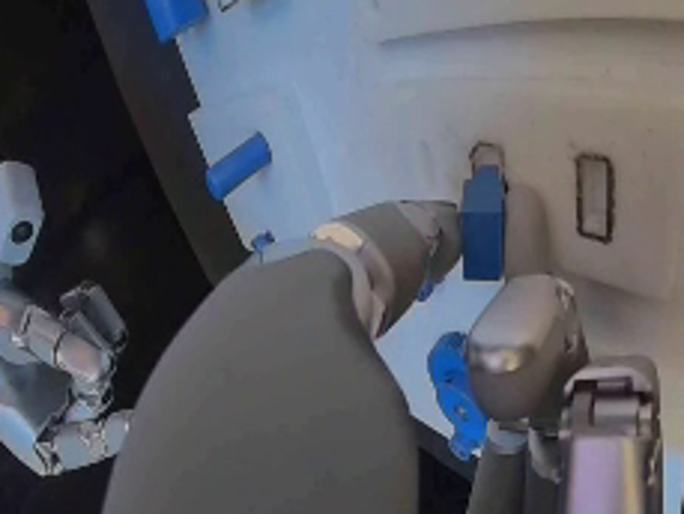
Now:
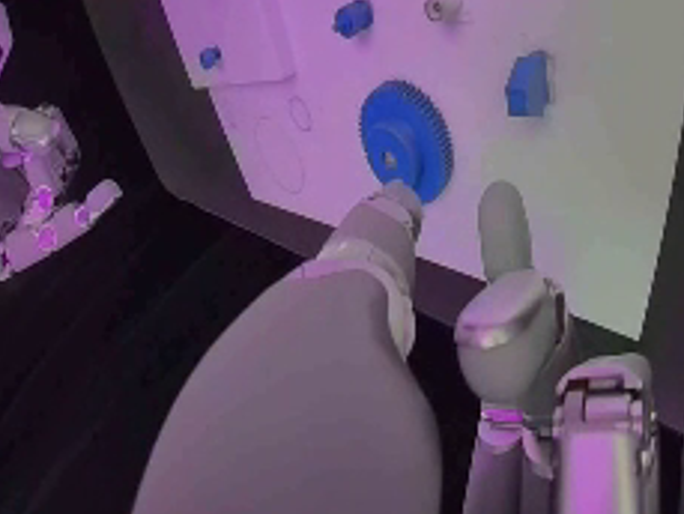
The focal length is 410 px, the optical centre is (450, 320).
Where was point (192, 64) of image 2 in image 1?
[244, 231]
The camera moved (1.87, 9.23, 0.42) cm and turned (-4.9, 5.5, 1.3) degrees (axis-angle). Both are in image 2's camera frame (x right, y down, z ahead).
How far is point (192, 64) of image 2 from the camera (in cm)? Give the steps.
Match in image 1: (244, 231)
Lens distortion: too large to triangulate
Estimated depth ~ 27.4 cm
